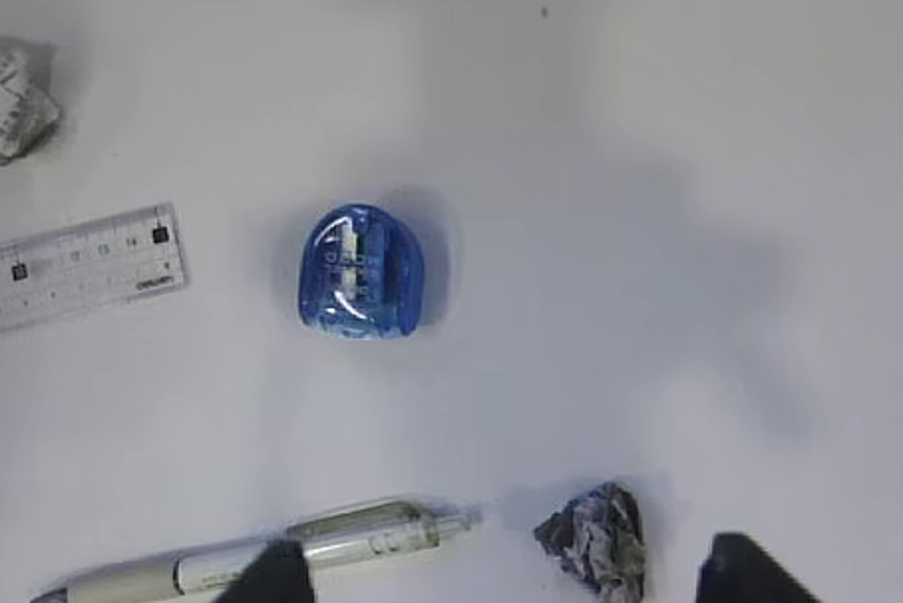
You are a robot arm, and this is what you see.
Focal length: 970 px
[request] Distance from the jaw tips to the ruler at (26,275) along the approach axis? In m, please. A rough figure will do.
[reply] 0.22 metres
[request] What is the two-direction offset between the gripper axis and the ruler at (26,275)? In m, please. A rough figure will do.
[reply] left: 0.16 metres; down: 0.04 metres
